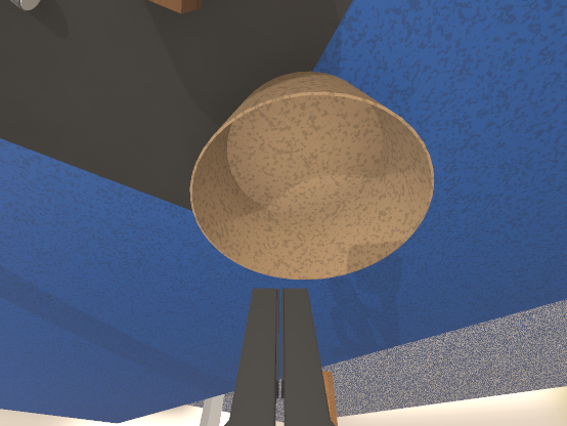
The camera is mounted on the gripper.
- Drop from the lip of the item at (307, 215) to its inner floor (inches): 2 in
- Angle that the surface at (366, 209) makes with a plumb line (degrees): 7°
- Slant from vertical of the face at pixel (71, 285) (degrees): 90°
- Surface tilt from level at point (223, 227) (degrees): 83°
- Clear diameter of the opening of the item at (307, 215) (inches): 5 in
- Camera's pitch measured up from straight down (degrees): 42°
